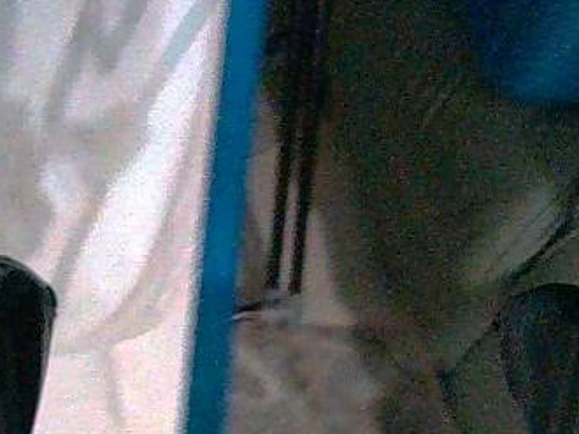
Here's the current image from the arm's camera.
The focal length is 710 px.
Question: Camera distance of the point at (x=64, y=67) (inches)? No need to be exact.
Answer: approximately 10 in

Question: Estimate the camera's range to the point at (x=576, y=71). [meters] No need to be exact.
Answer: approximately 0.54 m

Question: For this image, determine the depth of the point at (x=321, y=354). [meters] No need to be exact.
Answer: approximately 0.91 m

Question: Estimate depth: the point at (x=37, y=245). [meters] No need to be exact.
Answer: approximately 0.27 m

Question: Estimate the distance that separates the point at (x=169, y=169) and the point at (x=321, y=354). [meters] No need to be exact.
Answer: approximately 0.62 m

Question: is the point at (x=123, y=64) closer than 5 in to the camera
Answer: no

